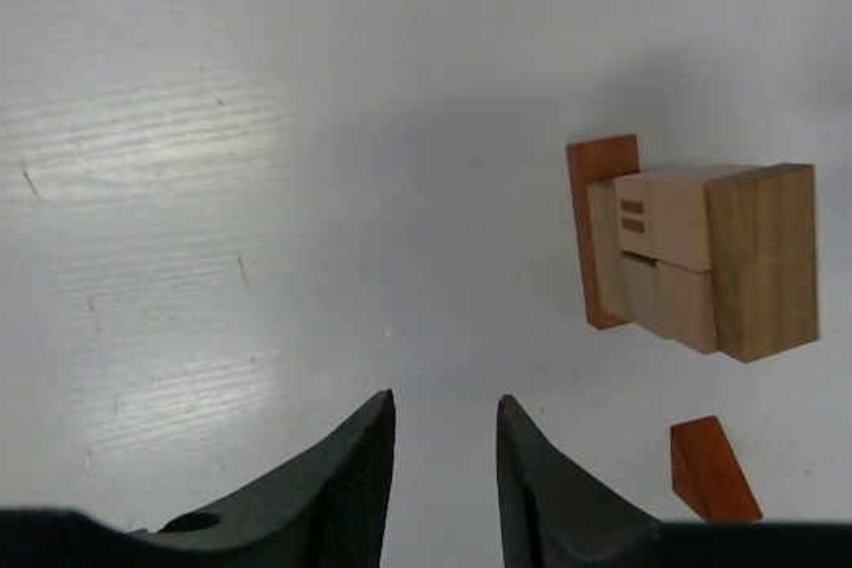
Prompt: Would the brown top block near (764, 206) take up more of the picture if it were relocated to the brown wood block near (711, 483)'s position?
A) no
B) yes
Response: A)

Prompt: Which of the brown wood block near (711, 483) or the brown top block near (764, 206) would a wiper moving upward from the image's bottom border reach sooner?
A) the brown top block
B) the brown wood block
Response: B)

